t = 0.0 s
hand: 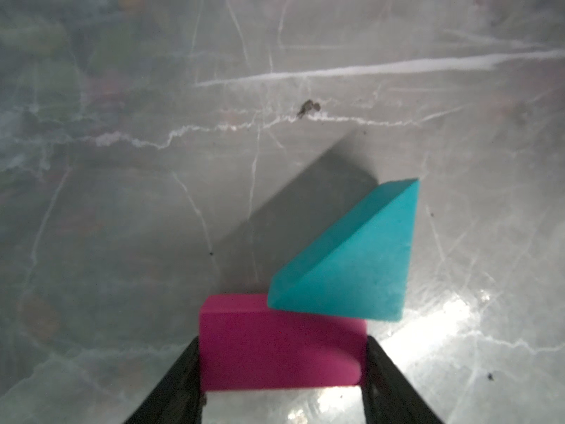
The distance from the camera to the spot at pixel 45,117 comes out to 10.3 cm.
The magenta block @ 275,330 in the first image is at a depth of 8.4 cm.
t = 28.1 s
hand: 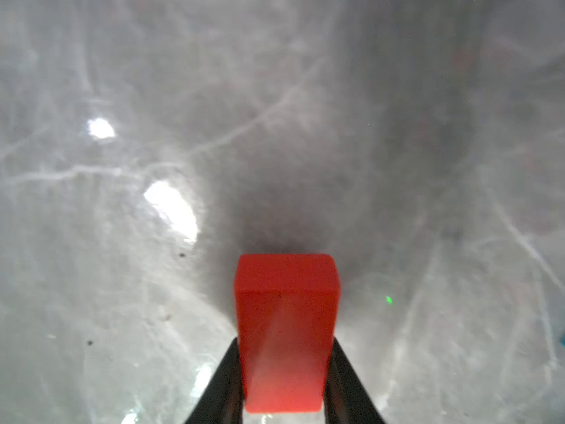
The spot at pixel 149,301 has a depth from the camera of 9.4 cm.
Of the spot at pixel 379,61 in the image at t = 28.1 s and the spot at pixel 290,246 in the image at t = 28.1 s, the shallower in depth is the spot at pixel 379,61 in the image at t = 28.1 s.
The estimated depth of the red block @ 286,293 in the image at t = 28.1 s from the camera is 6.5 cm.
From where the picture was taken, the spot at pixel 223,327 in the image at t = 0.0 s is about 8.4 cm away.
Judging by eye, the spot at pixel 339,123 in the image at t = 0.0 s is 9.5 cm from the camera.
